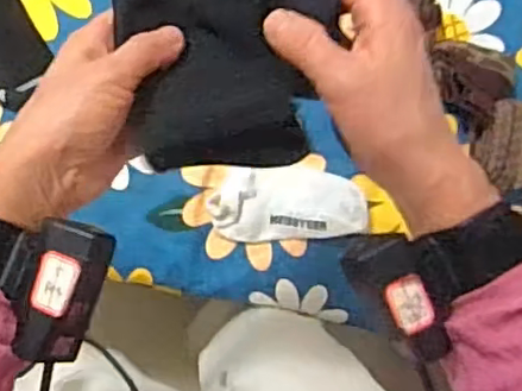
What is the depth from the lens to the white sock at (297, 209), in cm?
75.3
